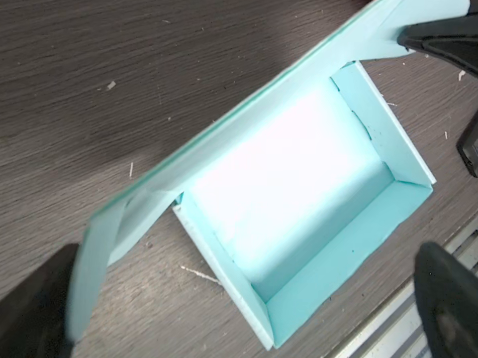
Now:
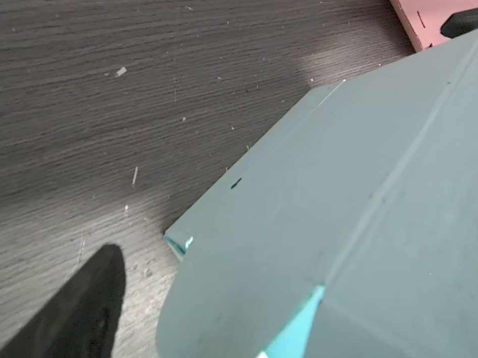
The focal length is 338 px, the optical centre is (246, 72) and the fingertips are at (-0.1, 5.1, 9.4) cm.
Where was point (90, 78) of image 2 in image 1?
[86, 94]
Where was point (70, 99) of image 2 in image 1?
[71, 113]
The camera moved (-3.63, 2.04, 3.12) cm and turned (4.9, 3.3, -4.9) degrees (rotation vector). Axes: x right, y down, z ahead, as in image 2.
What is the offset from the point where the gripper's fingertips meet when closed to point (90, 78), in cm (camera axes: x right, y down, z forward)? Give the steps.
Same point in image 1: (86, 94)
Lens distortion: small
Corrected for the turn = (86, 94) rotated by (-4.9, -3.3, 4.9) degrees = (58, 109)
Parallax in x = 58 - 90 = -32 px
Pixels from centre = 58 - 246 = -188 px
Depth = (focal length * move right - pixels from centre * move ahead) / parallax = (338 * (-3.63) - (-188) * 3.12) / (-32) = (-1226.94 - (-586.56)) / (-32) = -640.38 / (-32) = 20.0 cm
Right of the camera = (x - centre x) * depth / focal length = (90 - 246) * 20.0 / 338 = -9.2 cm
Down from the camera = (y - centre y) * depth / focal length = (78 - 72) * 20.0 / 338 = 0.4 cm
From the fingertips = (right, down, depth) - fingertips = (-9.2, 0.4, 20.0) - (-0.1, 5.1, 9.4) = (-9.1, -4.7, 10.6) cm
Between the fingers? no
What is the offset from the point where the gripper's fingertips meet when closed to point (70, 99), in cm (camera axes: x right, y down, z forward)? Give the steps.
Same point in image 1: (71, 113)
Lens distortion: small
Corrected for the turn = (71, 113) rotated by (-4.9, -3.3, 4.9) degrees = (39, 128)
Parallax in x = 39 - 70 = -31 px
Pixels from centre = 39 - 246 = -207 px
Depth = (focal length * move right - pixels from centre * move ahead) / parallax = (338 * (-3.63) - (-207) * 3.12) / (-31) = (-1226.94 - (-645.84)) / (-31) = -581.1 / (-31) = 18.7 cm
Right of the camera = (x - centre x) * depth / focal length = (70 - 246) * 18.7 / 338 = -9.7 cm
Down from the camera = (y - centre y) * depth / focal length = (99 - 72) * 18.7 / 338 = 1.5 cm
From the fingertips = (right, down, depth) - fingertips = (-9.7, 1.5, 18.7) - (-0.1, 5.1, 9.4) = (-9.6, -3.6, 9.3) cm
Between the fingers? no
